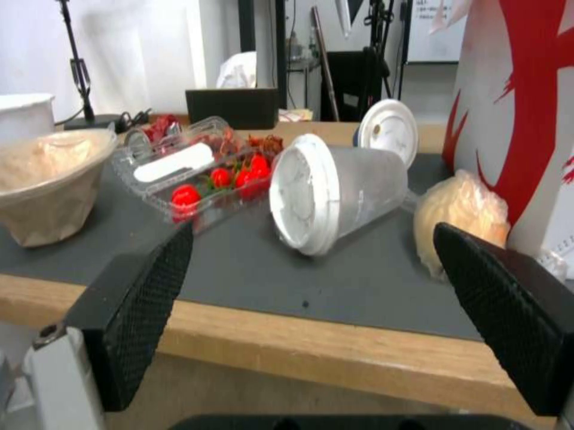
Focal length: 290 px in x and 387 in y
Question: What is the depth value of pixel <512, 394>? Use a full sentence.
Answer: The distance between the lens and pixel <512, 394> is 0.177 m.

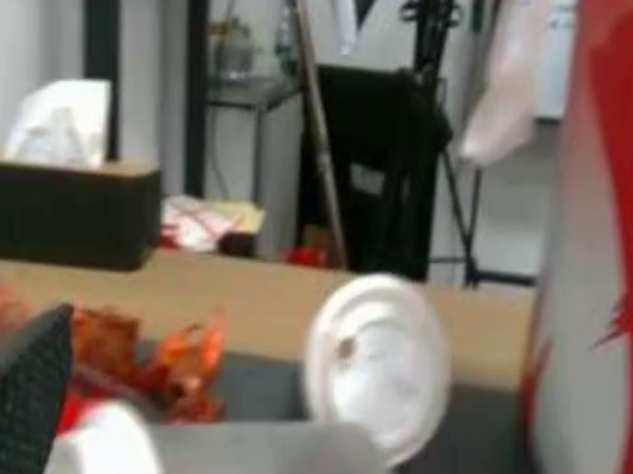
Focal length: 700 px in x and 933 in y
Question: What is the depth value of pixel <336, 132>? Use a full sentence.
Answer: The distance between the lens and pixel <336, 132> is 2.730 m.

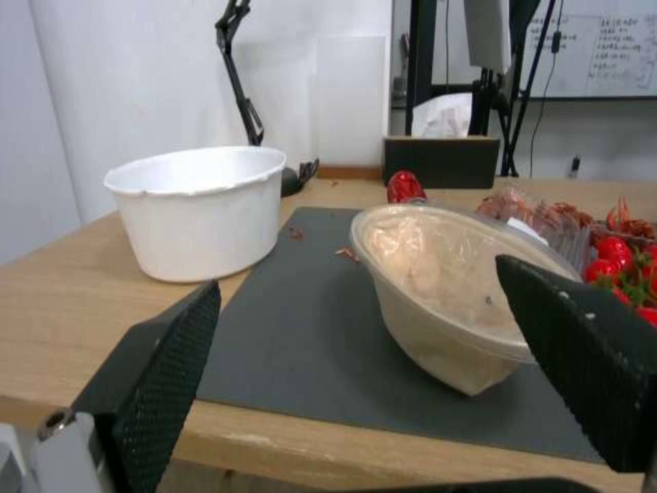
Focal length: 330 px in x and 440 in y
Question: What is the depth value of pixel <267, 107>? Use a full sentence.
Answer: The distance between the lens and pixel <267, 107> is 0.814 m.

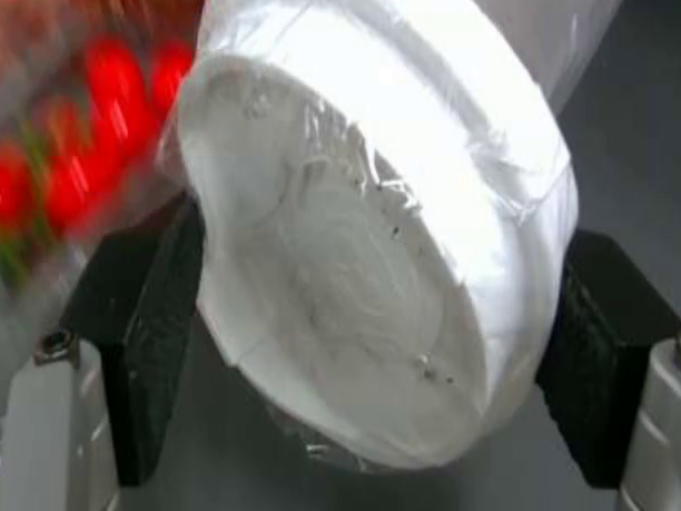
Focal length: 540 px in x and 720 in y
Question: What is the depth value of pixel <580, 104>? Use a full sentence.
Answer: The distance between the lens and pixel <580, 104> is 0.240 m.

